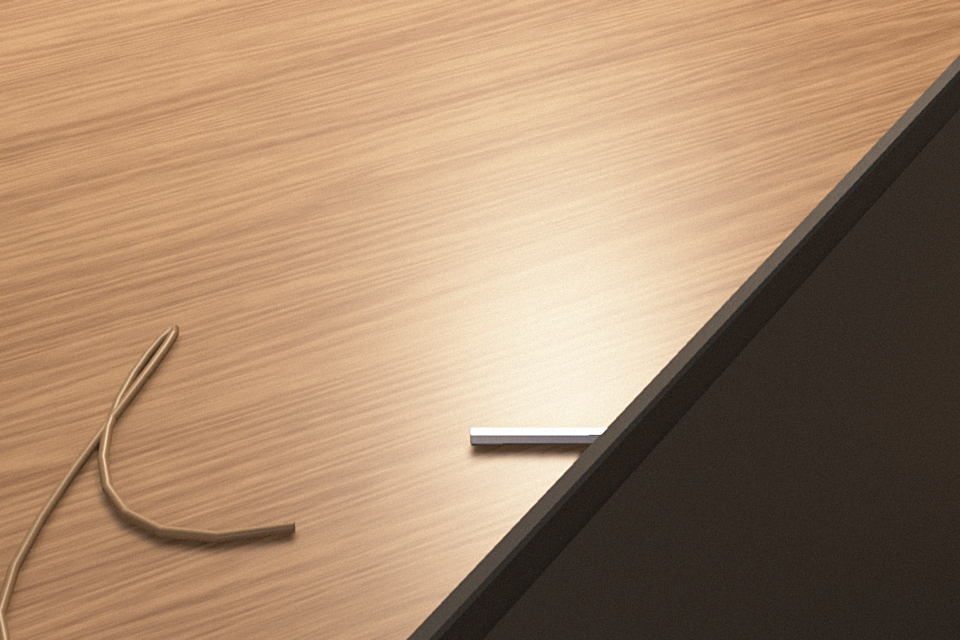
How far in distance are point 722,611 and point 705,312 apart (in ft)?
1.09

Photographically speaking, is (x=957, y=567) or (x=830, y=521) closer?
(x=830, y=521)

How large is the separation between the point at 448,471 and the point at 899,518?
0.749ft

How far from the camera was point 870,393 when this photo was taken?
42.7cm

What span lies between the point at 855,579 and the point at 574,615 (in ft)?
0.39

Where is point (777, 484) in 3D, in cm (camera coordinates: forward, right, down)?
(39.2, 7.8, 4.3)

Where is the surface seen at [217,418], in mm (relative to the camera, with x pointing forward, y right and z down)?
(655, -115, 43)

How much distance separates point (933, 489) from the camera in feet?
1.48

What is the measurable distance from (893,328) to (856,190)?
43mm

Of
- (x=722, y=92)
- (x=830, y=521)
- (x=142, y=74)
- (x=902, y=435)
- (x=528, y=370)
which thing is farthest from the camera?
(x=142, y=74)

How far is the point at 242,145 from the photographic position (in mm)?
841

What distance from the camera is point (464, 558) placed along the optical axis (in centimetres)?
57.9

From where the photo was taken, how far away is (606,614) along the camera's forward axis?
0.34 meters

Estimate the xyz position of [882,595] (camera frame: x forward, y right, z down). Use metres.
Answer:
(0.426, 0.115, 0.079)

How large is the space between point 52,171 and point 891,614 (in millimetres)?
562

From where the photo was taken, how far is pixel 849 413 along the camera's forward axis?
419mm

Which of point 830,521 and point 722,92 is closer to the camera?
point 830,521

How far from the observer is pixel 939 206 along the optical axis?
46.1cm

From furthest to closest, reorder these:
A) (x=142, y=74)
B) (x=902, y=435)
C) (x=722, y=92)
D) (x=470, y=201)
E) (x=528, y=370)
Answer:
(x=142, y=74) → (x=722, y=92) → (x=470, y=201) → (x=528, y=370) → (x=902, y=435)

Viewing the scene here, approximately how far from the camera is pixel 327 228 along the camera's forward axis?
30.26 inches

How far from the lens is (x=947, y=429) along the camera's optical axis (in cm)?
45.8

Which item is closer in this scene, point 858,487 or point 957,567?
point 858,487
